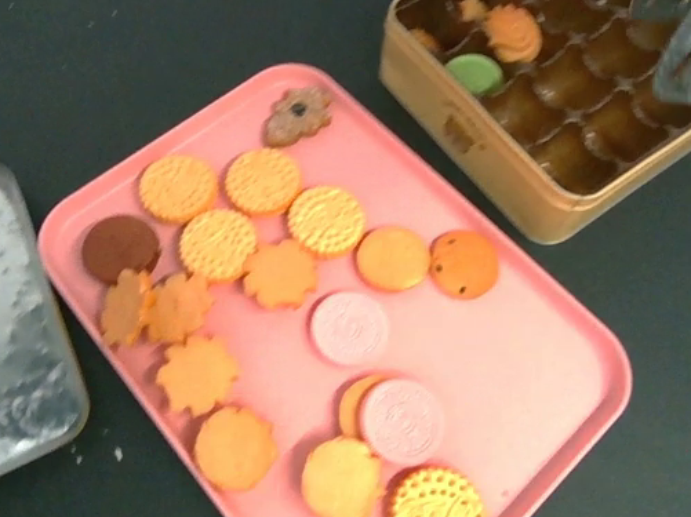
Prompt: With x growing to the right, is centre_x minus the pink tray @ (522, 366)'s x greater than zero?
Response: No

Prompt: Would pulling the pink tray @ (522, 366) to the right bring it closer to the centre of the photo?
Response: No

Prompt: To put the orange cookie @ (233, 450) dead centre, is aiming the camera a bit more to the right the correct fix?
Response: No

Prompt: Is it false that the orange cookie sits left of the photo's centre?
Response: No

